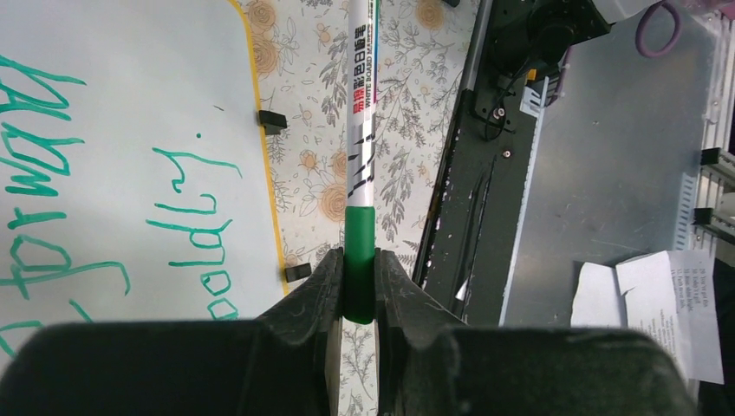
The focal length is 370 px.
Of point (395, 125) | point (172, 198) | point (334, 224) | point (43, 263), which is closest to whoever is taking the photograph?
point (43, 263)

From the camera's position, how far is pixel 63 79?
186mm

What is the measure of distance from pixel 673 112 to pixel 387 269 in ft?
2.500

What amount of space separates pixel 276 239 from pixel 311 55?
0.650ft

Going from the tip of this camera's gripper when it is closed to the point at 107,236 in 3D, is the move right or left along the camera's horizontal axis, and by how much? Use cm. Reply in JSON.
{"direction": "left", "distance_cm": 13.9}

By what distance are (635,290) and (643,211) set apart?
0.433 feet

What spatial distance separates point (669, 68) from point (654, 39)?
59 mm

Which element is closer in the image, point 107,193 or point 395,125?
point 107,193

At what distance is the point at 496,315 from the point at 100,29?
1.552ft

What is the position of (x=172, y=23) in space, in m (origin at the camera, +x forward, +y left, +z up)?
(0.257, 0.137, 0.131)

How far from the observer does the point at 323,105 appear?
396 mm

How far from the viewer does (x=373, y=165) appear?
5.23 inches

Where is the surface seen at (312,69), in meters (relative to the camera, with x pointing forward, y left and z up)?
(0.393, 0.060, 0.150)

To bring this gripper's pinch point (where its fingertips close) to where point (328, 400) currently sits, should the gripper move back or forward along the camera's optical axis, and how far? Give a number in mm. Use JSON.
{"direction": "back", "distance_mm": 79}

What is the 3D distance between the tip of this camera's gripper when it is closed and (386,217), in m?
0.272

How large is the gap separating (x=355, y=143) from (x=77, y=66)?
170 mm

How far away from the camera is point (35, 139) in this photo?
172 millimetres

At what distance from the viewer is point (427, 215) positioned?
0.450m

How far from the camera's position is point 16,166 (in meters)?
0.164

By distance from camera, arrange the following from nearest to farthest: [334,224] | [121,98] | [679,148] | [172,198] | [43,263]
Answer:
[43,263], [121,98], [172,198], [334,224], [679,148]

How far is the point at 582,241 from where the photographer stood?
538 mm

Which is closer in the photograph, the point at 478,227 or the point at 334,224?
the point at 334,224

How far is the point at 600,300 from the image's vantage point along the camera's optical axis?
546 mm

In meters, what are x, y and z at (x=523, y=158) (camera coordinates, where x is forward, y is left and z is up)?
(0.498, -0.208, 0.072)

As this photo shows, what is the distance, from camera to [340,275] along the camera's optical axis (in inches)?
4.41

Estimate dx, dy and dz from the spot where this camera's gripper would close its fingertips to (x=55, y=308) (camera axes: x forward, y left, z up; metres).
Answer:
(0.022, 0.144, -0.026)

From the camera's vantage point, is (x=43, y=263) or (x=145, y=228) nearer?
(x=43, y=263)
